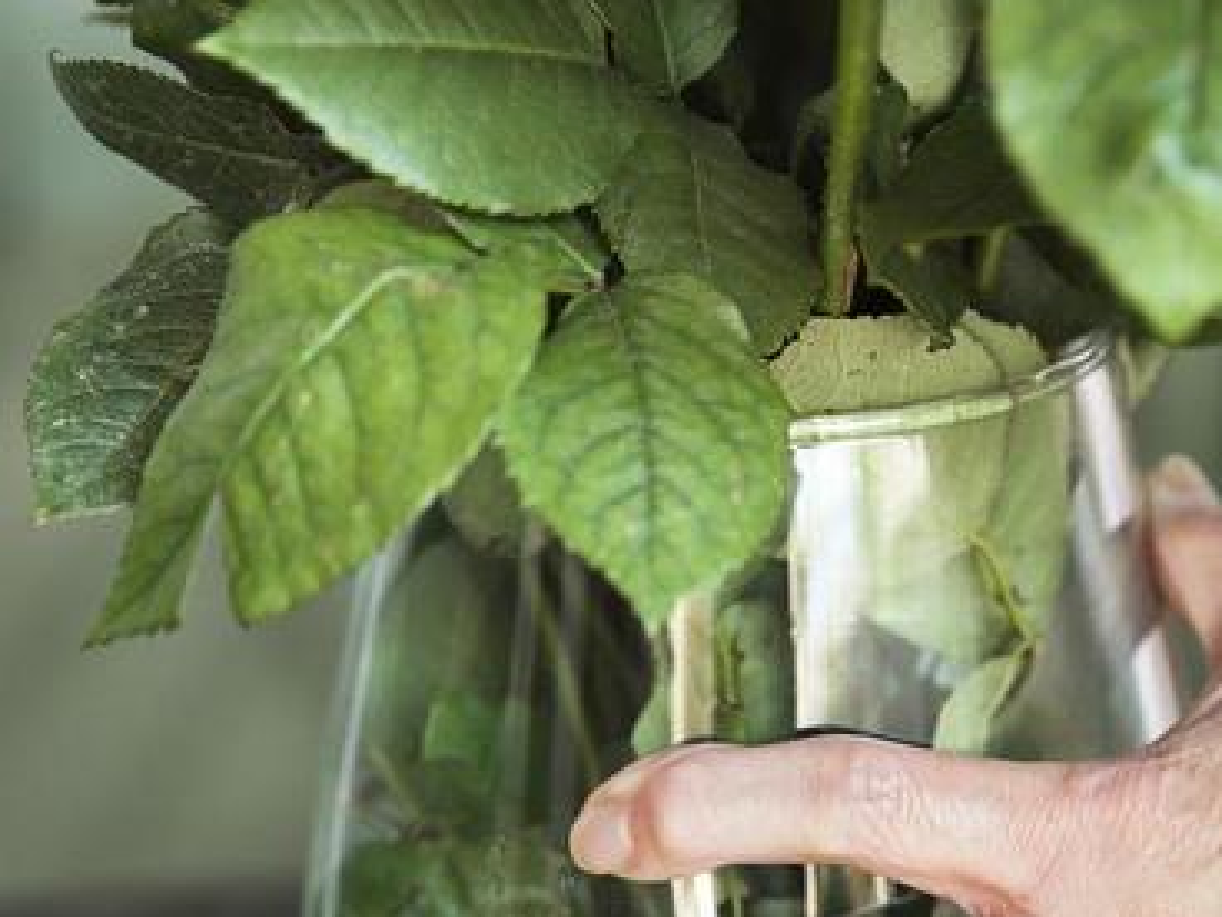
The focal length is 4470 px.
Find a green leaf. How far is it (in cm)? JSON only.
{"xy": [323, 410], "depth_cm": 68.6}
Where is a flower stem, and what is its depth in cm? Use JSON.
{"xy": [851, 11], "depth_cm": 68.4}
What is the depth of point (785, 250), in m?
0.749
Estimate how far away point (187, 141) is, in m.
0.787
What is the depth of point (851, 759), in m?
0.773
